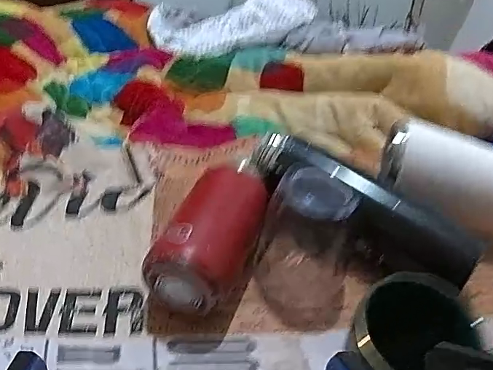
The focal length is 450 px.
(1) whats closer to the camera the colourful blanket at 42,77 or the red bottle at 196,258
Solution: The red bottle.
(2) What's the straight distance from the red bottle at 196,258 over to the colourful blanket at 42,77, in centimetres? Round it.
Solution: 61 centimetres.
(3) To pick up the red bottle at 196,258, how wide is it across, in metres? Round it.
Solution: 0.06 metres.
